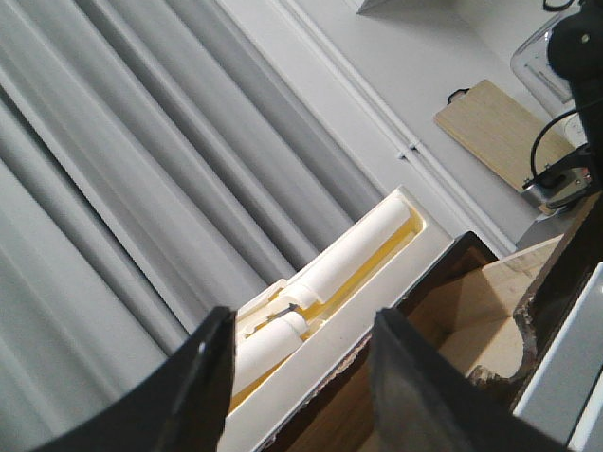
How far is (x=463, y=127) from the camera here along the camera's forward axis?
1.257m

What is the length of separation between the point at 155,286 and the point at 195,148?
1.055ft

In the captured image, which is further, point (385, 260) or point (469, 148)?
point (469, 148)

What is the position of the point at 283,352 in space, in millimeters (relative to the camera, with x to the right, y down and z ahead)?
(-13, 91, 341)

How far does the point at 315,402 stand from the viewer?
32.7cm

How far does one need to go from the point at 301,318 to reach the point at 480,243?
0.191 meters

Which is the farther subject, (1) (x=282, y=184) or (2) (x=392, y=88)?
(2) (x=392, y=88)

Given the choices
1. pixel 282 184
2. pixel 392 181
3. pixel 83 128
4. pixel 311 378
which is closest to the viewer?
pixel 311 378

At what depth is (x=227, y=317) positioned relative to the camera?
102mm

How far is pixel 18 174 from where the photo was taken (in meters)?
0.857

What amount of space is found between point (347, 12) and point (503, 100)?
1.713ft

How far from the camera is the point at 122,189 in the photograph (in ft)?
2.988

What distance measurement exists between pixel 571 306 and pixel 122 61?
0.999m

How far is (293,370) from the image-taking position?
0.337 meters

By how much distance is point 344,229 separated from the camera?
3.399 feet

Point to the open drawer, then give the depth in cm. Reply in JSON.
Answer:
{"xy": [445, 311], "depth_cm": 48.8}

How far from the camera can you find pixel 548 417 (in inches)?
8.81

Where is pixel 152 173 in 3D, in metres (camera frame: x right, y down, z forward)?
(-0.289, -0.101, 0.903)
